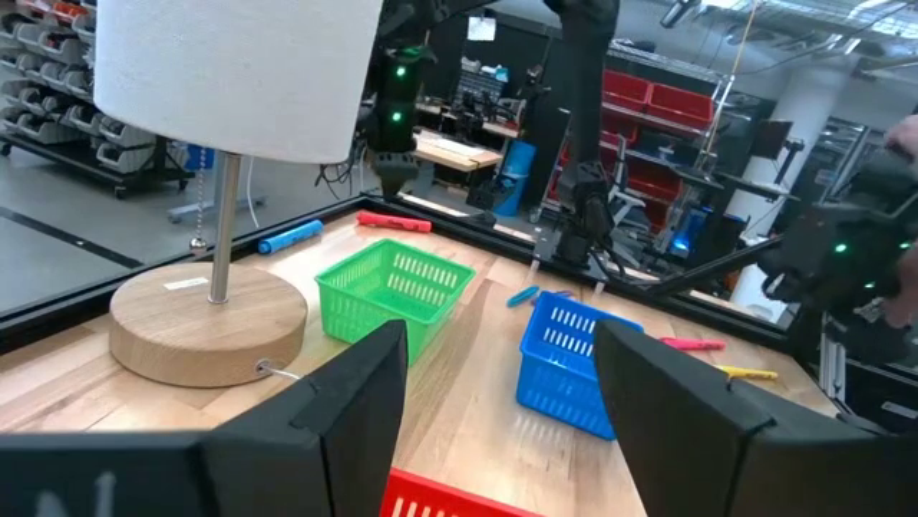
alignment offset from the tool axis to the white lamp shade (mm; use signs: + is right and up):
[-142, 67]
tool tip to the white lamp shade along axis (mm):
185
